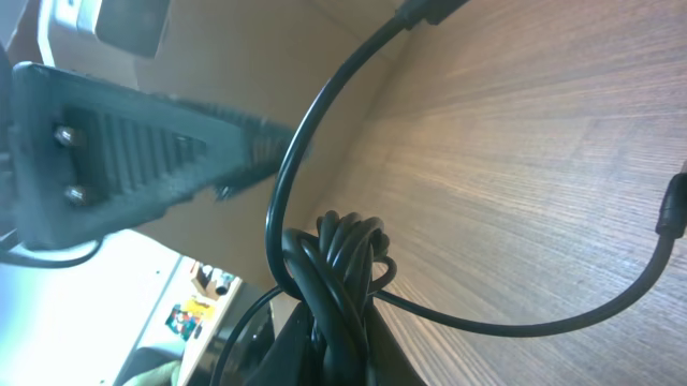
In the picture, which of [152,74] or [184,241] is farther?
[184,241]

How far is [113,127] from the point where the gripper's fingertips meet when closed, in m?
0.10

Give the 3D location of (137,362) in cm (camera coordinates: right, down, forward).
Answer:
(-145.7, 123.3, 248.5)

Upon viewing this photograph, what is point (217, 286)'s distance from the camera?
83.78 inches

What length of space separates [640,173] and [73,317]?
310.1cm

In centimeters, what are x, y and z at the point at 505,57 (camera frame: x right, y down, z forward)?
(21.8, -17.8, 45.7)

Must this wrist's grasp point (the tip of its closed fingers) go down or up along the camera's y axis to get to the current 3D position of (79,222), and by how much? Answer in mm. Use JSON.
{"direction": "up", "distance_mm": 24}

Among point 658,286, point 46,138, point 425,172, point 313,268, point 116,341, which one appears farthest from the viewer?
point 116,341

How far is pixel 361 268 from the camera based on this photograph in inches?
3.59

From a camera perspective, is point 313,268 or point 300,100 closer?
point 313,268

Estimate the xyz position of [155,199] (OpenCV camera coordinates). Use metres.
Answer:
(-0.068, 0.003, 0.127)

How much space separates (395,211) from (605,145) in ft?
0.94

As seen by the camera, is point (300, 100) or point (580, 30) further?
point (300, 100)

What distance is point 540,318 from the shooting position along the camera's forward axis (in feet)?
0.84

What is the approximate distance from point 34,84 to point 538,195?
34.3 cm

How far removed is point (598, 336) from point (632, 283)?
40 mm

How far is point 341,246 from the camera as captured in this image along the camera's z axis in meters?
0.10

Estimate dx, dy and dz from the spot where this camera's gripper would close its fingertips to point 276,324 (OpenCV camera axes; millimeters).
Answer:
(-138, 253, 662)

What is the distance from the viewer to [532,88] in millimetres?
381

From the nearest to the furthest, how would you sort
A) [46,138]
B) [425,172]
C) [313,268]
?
[313,268] < [46,138] < [425,172]

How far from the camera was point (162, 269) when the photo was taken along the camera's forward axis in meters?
2.48

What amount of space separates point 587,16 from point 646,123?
17.1 centimetres

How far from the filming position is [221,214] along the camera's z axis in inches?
33.09

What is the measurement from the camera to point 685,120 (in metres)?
0.23

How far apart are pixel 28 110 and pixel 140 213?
0.05 meters

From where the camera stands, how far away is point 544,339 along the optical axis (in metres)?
0.25

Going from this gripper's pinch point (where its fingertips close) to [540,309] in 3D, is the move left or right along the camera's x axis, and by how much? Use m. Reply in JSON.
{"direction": "right", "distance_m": 0.152}
